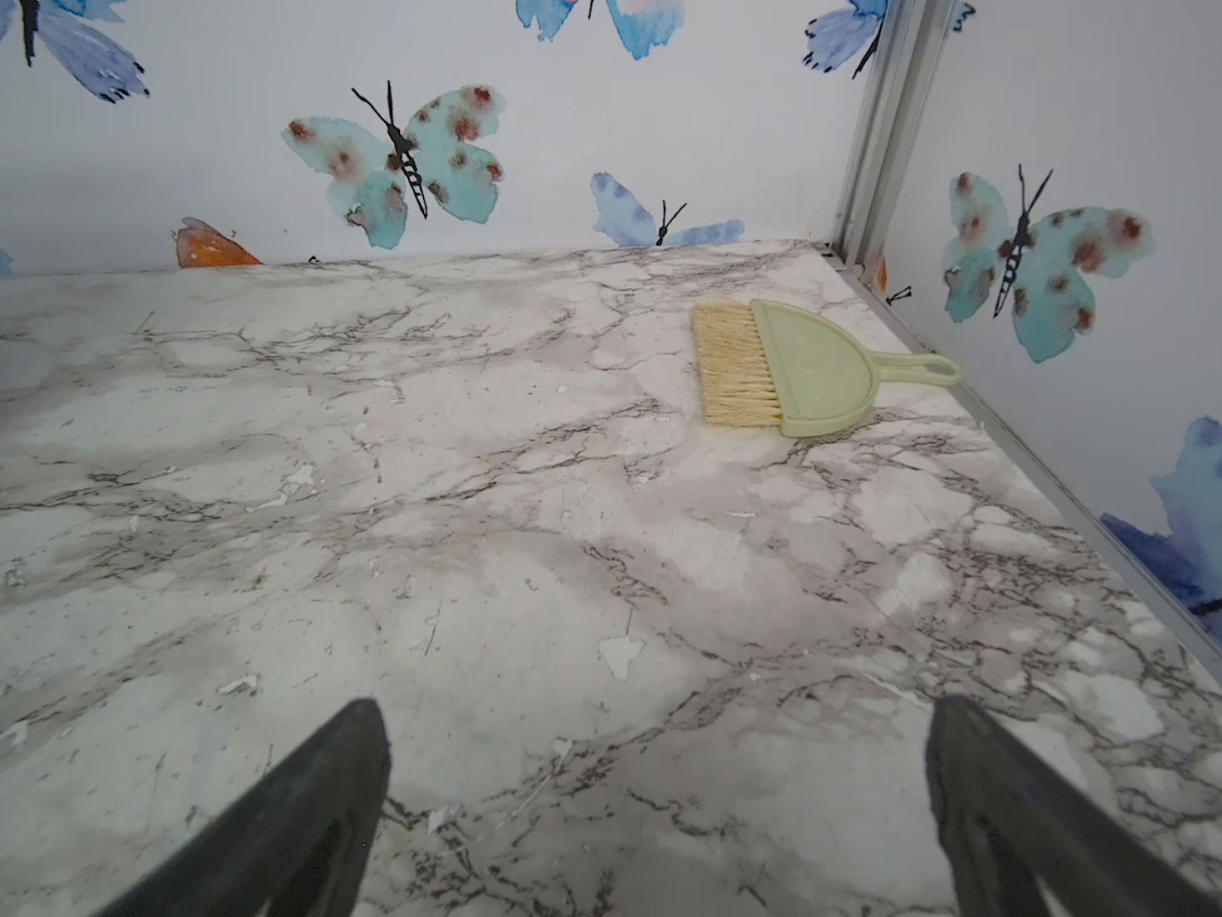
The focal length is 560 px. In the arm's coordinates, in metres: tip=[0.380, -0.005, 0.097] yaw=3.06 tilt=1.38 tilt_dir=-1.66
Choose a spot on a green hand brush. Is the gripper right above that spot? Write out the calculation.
Green hand brush: at (791, 370)
Where the gripper would land: (627, 900)
Gap right in the image ≈ 0.087 m
Gap up in the image ≈ 0.224 m
Image right, in the arm's axes = (cos(yaw), sin(yaw)) = (cos(3.06), sin(3.06)) = (-0.997, 0.082)
Image up, in the arm's axes = (-sin(yaw), cos(yaw)) = (-0.082, -0.997)
Move = gap right * image right + gap up * image up = 0.087 * (-0.997, 0.082) + 0.224 * (-0.082, -0.997) = (-0.105, -0.216) m
Target = tip + move = (0.380, -0.005) + (-0.105, -0.216) = (0.275, -0.221) m
Length of the move = sqrt((-0.105)^2 + (-0.216)^2) = 0.240 m
Lined up (within 0.02 m)? 0.240 >= 0.02, so no
